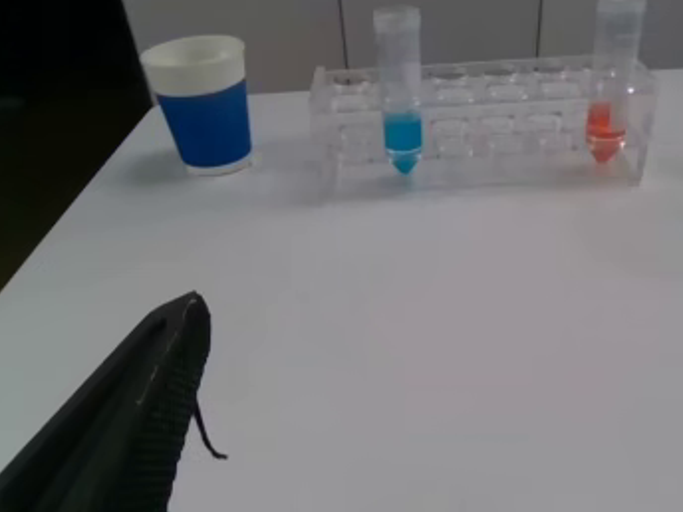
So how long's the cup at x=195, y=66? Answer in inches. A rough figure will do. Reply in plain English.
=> Physically, the cup at x=195, y=66 is about 4 inches in length.
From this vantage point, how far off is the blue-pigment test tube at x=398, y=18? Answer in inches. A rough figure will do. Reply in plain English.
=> The blue-pigment test tube at x=398, y=18 sits 16 inches from the camera.
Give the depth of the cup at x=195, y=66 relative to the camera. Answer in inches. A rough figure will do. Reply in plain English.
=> As far as I can tell, the cup at x=195, y=66 is 18 inches from the camera.
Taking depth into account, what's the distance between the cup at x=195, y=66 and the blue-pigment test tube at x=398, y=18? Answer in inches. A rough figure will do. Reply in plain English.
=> In the real scene, the cup at x=195, y=66 and the blue-pigment test tube at x=398, y=18 are separated by 6 inches, point to point.
